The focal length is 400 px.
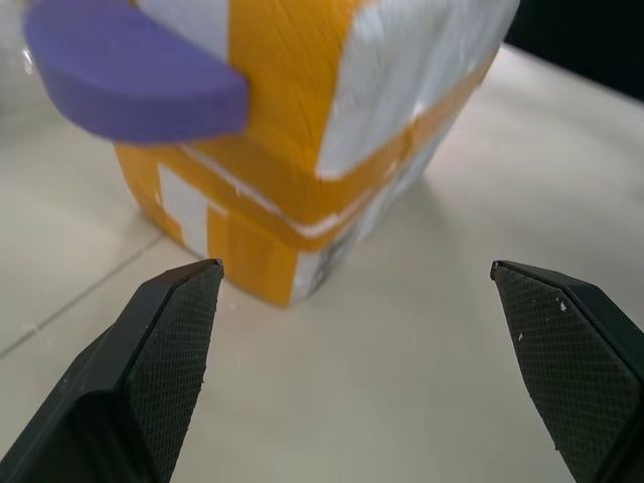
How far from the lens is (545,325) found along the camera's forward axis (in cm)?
8.0

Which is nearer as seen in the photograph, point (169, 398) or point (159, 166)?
point (169, 398)

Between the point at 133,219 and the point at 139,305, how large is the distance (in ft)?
0.802

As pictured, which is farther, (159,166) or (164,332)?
(159,166)

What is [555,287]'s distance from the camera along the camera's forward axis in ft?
0.258

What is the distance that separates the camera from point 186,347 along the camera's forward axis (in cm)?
7.8

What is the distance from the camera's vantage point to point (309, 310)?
271 millimetres

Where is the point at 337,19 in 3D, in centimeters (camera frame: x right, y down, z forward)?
(0.4, -5.7, 10.0)

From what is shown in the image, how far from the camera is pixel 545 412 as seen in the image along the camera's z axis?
8.0 cm

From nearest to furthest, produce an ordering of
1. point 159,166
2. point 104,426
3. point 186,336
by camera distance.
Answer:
point 104,426, point 186,336, point 159,166

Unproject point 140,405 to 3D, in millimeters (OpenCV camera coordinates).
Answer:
(-28, 25, 60)

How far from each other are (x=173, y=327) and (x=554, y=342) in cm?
7.3

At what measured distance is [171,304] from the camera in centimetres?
7.3

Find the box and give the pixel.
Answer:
(286, 93)

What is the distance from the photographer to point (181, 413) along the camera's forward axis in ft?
0.246

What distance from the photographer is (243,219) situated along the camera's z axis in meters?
0.212

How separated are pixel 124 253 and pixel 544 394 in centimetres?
26.7
